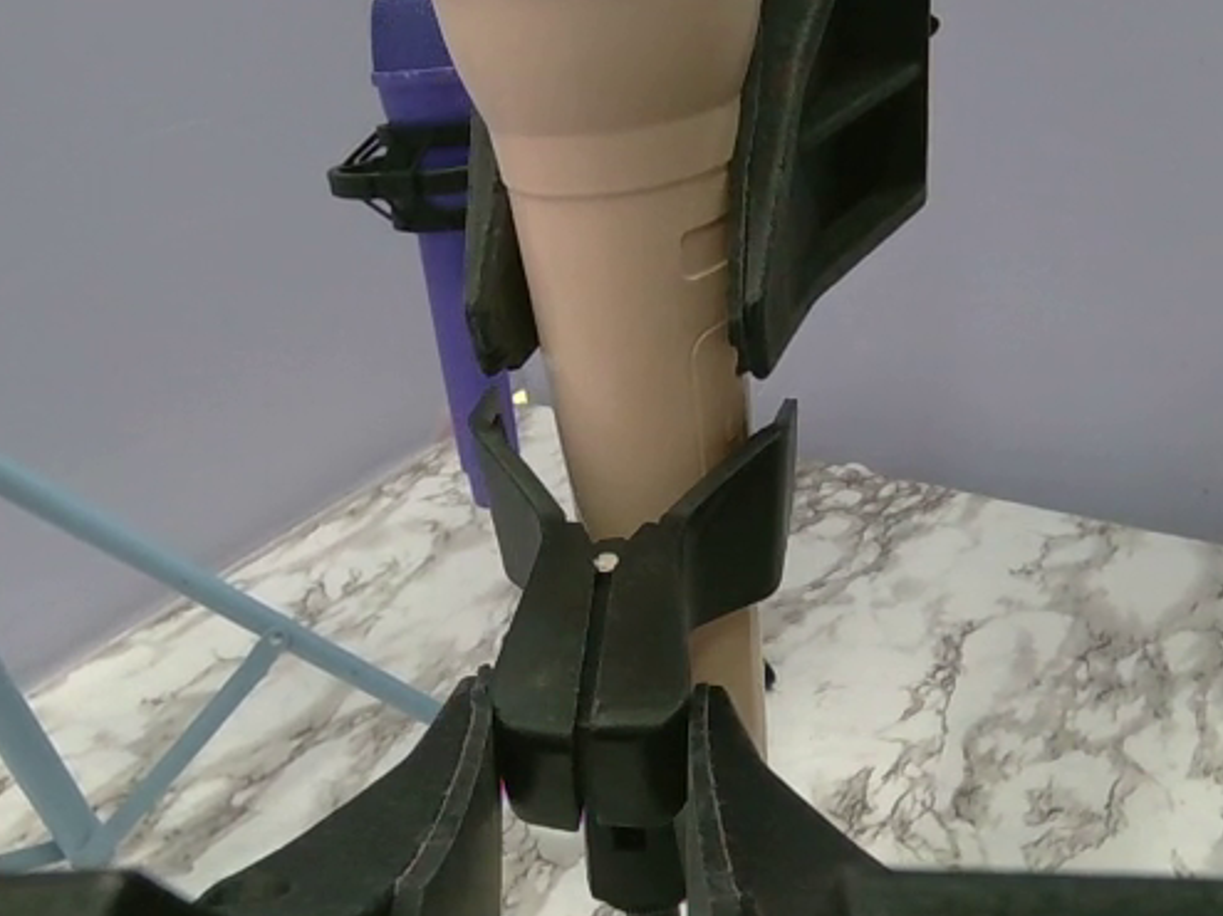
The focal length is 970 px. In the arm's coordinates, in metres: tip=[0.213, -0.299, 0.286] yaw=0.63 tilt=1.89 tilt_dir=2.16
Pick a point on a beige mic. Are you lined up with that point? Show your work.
Beige mic: at (602, 82)
Where the gripper would land, going straight down: (603, 707)
Gap right in the image ≈ 0.011 m
Gap up in the image ≈ 0.020 m
Image right, in the arm's axes = (cos(yaw), sin(yaw)) = (cos(0.63), sin(0.63)) = (0.808, 0.589)
Image up, in the arm's axes = (-sin(yaw), cos(yaw)) = (-0.589, 0.808)
Move = gap right × image right + gap up × image up = 0.011 × (0.808, 0.589) + 0.020 × (-0.589, 0.808) = (-0.003, 0.023) m
New position = tip + move = (0.213, -0.299) + (-0.003, 0.023) = (0.210, -0.276) m
Distance to move = √((-0.003)² + 0.023²) = 0.023 m
Lined up (within 0.02 m)? 0.023 ≥ 0.02, so no
